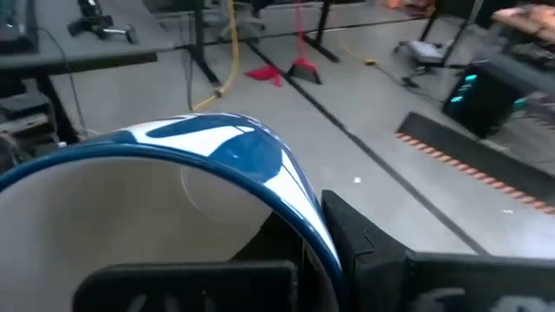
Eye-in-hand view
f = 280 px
A string stretched from point 299,242 to point 531,97 would measure 3.3 m.
The camera sees point 485,182 at a depth of 2.0 m.
Comparing how far point 205,38 and point 512,213 are from the camera, the nearer is point 512,213.
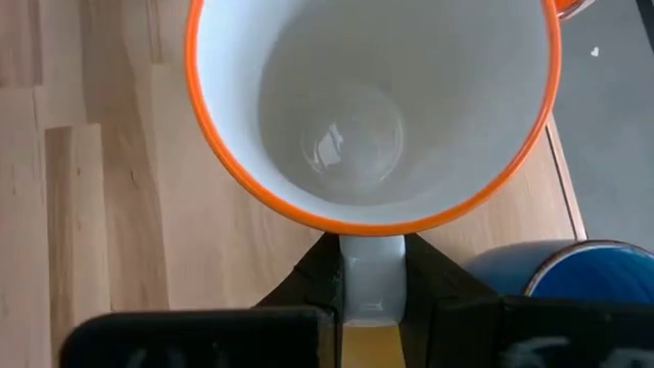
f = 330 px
A string stretched from point 279,235 to point 25,66 would measure 0.3 m.
The camera sees point 279,235 at a depth of 0.3 m.
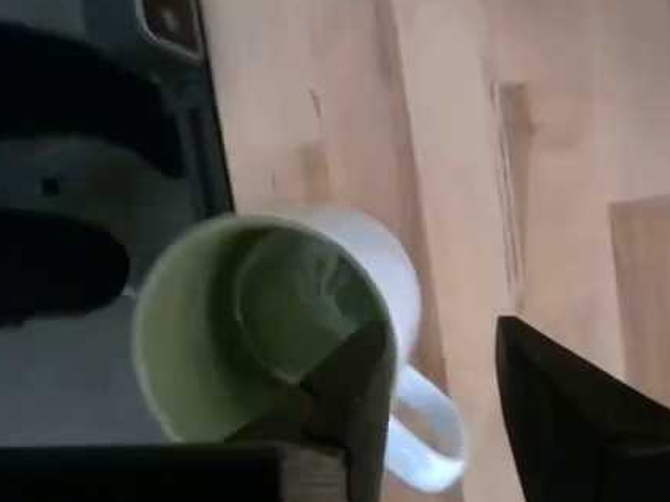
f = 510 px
The camera sees point 321,329 at a depth of 0.3 m.
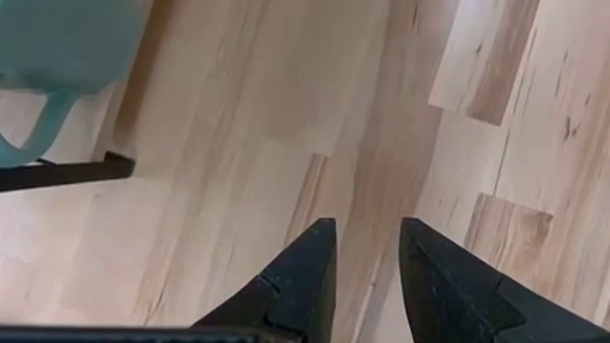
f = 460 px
The camera sees point 450,158 at a depth of 0.3 m.
